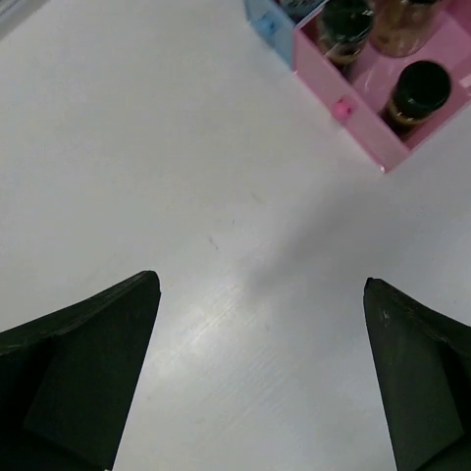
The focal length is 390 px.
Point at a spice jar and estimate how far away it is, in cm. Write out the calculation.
Position in the image: (422, 92)
Edges: (399, 78), (431, 113)
Apparent size = √((431 − 399)² + (113 − 78)²) = 47 px
Physical size ≈ 3.6 cm
Depth = focal length × physical size / apparent size = 390 × 3.6 / 47 = 29.9 cm
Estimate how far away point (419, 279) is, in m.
0.39
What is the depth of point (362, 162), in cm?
39.7
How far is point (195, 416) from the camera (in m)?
0.39
